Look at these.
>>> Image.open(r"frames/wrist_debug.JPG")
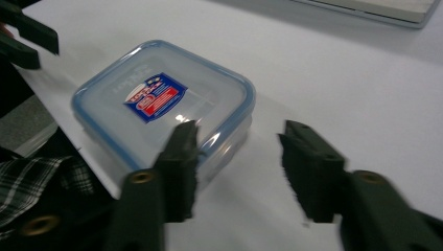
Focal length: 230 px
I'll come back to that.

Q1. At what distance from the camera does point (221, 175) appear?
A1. 17.2 centimeters

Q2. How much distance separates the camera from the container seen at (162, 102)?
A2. 15.3 centimeters

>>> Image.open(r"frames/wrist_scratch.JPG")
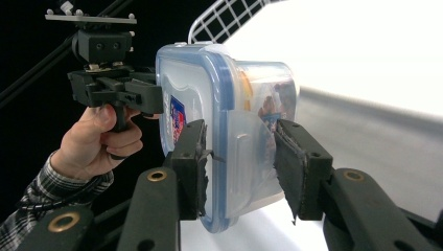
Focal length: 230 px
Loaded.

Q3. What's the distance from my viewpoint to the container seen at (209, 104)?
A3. 10.3 centimeters

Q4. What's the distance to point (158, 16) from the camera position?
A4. 98.2 centimeters

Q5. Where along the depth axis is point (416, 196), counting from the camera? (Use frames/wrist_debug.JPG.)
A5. 14.1 centimeters

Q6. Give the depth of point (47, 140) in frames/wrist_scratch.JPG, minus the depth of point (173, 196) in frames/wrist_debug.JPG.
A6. 94.2 centimeters

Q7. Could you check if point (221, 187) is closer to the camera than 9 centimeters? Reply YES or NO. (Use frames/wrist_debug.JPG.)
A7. NO

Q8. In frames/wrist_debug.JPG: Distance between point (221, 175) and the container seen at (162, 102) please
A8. 6.9 centimeters

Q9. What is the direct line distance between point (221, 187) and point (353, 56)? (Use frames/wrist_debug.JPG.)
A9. 17.7 centimeters

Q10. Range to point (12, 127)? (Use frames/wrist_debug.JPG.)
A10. 123.4 centimeters

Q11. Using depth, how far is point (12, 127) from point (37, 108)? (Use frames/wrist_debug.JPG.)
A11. 15.5 centimeters

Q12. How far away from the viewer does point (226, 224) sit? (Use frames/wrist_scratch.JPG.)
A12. 11.3 centimeters

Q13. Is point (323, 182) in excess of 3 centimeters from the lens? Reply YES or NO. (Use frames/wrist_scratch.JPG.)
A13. YES

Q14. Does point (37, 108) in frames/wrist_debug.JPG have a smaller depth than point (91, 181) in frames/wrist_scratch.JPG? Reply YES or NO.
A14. NO

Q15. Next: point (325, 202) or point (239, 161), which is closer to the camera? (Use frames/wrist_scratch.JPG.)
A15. point (325, 202)

